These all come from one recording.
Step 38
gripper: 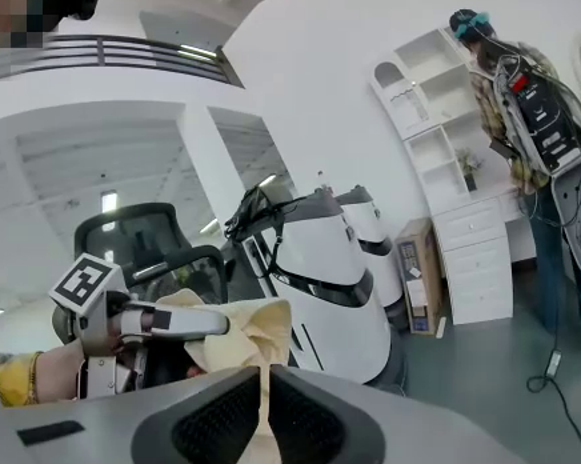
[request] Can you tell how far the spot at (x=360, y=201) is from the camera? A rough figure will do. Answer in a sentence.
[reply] It's about 5 feet away.
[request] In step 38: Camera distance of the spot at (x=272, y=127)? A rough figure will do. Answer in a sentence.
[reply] That's 7 feet.
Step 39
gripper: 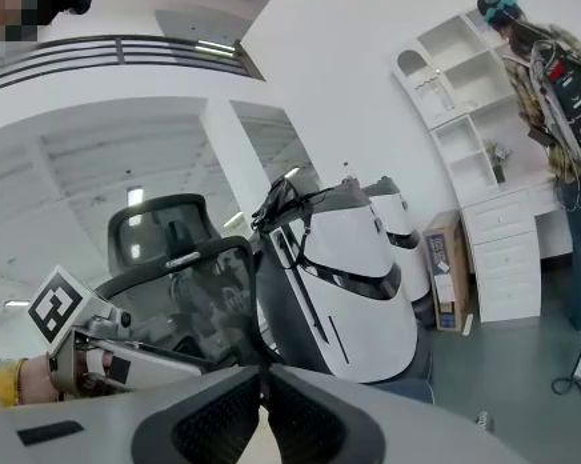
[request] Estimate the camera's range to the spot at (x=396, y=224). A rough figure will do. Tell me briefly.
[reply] Looks like 4 feet.
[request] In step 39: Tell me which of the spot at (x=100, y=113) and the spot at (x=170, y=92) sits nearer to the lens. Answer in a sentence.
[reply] The spot at (x=100, y=113) is in front.
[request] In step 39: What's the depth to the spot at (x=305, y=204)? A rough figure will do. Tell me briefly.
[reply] 3 feet, roughly.
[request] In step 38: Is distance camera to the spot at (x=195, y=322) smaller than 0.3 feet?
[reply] No.
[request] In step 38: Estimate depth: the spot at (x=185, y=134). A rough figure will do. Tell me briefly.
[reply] Around 5 feet.
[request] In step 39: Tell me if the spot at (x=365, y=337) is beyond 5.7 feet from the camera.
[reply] No.
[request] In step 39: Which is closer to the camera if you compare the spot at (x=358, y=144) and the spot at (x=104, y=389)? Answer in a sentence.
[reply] That would be the spot at (x=104, y=389).
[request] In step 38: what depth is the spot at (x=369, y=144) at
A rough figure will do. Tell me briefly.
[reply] Somewhere near 5 feet.
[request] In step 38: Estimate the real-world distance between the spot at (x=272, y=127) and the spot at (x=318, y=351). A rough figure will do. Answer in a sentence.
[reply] It comes to 7 feet.
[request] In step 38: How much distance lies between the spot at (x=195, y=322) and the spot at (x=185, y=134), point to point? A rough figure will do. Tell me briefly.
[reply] 6 feet or so.
